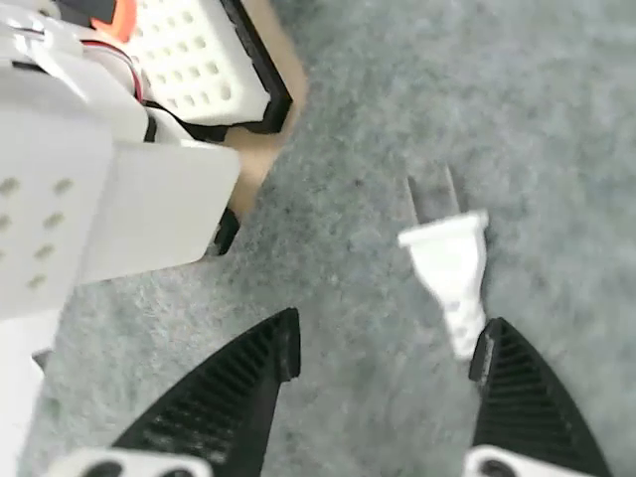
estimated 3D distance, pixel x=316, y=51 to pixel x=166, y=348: 15cm
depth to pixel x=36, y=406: 29cm
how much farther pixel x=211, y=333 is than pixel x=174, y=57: 4cm
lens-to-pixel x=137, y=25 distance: 17cm
